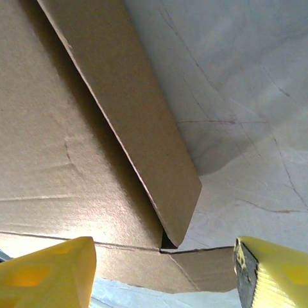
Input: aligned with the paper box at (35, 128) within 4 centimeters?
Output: No.
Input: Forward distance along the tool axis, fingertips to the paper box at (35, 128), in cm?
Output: It's 2 centimeters.
